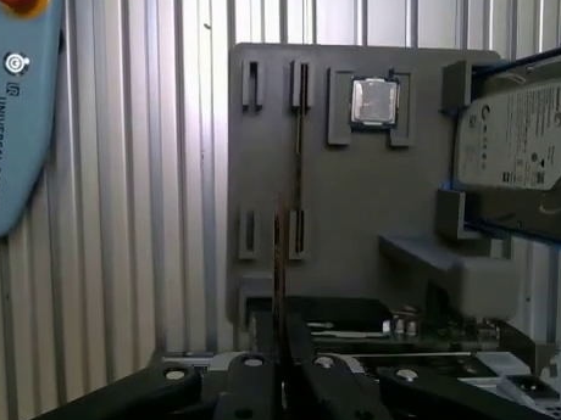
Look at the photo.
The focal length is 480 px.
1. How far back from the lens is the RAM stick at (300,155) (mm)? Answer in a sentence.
The RAM stick at (300,155) is at a depth of 363 millimetres.
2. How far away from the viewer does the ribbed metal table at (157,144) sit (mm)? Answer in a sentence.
From the lens, the ribbed metal table at (157,144) is about 361 millimetres away.
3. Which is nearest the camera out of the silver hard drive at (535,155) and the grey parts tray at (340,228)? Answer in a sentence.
Looking at the silver hard drive at (535,155) and the grey parts tray at (340,228), what sits nearer the lens is the silver hard drive.
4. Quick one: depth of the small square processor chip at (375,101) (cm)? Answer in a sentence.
The small square processor chip at (375,101) is at a depth of 35.6 centimetres.
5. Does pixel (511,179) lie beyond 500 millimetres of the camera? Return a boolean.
False
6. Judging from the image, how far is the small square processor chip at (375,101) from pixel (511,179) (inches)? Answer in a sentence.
The distance of the small square processor chip at (375,101) from pixel (511,179) is about 4.2 inches.
